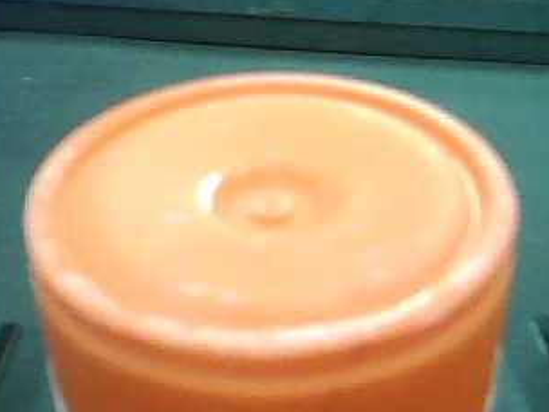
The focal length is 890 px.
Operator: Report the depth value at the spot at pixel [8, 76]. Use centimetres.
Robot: The spot at pixel [8, 76] sits about 100.6 cm away.
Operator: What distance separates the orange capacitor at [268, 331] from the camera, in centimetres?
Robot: 7.3 cm, roughly.
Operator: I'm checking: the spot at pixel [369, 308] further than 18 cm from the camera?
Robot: nope
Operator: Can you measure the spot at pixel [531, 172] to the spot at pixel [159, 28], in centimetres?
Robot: About 54.0 cm, straight-line.
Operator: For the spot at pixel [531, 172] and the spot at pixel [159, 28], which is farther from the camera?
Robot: The spot at pixel [159, 28] is more distant.
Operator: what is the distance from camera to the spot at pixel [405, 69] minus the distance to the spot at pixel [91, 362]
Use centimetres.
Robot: Around 99.9 cm, I think.
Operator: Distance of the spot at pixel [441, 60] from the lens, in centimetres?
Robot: 110.9 cm, roughly.
